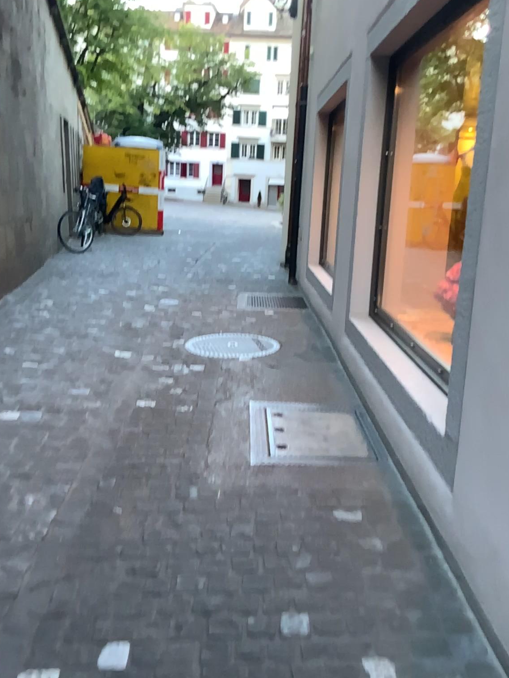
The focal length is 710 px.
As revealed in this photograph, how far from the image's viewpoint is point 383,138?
4.59m

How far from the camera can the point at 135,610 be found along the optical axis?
2.14 metres

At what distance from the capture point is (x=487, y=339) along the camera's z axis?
2072mm

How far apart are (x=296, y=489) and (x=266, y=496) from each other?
14 centimetres

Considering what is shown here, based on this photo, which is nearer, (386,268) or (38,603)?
(38,603)

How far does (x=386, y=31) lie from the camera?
3724 mm

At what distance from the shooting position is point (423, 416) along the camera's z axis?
2.89 m

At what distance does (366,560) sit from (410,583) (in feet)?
0.58

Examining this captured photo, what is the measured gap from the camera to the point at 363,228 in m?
4.88

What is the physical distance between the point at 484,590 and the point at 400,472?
109 cm

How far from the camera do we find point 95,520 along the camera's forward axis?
8.75 feet

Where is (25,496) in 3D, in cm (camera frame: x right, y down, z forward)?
(-89, 61, 284)

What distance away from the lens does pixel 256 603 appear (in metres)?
2.15

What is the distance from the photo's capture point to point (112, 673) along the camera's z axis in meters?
1.86

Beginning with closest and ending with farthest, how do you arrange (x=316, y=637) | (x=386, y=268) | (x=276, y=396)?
(x=316, y=637) → (x=276, y=396) → (x=386, y=268)

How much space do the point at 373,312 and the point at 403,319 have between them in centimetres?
63

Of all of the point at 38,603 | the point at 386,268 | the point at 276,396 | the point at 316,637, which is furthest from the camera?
the point at 386,268

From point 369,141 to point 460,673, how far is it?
365 cm

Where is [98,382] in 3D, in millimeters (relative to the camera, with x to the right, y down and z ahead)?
(-930, 260, 4309)

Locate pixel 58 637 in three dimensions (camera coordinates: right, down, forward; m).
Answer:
(-0.54, 0.82, 2.01)

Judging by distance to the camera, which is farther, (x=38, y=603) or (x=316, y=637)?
(x=38, y=603)

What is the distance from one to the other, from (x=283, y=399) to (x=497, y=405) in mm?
2196
